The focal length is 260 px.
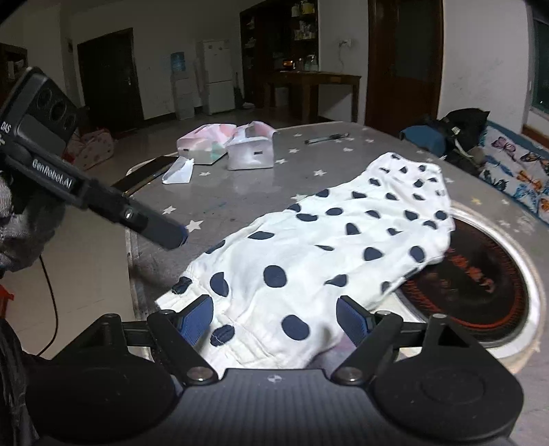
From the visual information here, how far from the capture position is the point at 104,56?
282.4 cm

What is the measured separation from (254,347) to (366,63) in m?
2.922

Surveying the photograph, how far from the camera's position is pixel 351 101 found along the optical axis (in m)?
2.534

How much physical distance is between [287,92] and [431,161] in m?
4.028

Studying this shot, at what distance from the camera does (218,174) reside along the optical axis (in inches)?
17.74

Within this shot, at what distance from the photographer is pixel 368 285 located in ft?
0.685

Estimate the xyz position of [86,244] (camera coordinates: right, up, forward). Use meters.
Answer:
(-1.293, -0.044, 1.401)

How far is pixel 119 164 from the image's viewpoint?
2551 millimetres

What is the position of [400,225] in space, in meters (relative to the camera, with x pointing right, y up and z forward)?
(0.162, 0.016, 0.298)

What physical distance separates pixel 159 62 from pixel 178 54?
373 millimetres

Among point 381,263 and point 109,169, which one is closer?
point 381,263

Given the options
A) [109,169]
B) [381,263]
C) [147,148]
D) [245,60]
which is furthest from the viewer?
[245,60]

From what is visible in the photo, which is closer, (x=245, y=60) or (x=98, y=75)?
(x=98, y=75)

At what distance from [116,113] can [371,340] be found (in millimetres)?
5073

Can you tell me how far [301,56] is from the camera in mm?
2922

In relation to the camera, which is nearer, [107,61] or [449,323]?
[449,323]

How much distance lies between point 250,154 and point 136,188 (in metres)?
0.225

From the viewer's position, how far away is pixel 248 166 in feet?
1.492

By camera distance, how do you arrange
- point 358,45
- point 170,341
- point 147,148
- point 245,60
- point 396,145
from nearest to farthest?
point 170,341, point 396,145, point 358,45, point 147,148, point 245,60

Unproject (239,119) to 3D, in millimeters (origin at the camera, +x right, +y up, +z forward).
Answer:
(-549, 1858, 3671)

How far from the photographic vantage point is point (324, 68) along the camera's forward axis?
2656mm

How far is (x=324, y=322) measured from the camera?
0.182m

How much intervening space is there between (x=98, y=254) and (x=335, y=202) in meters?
1.539
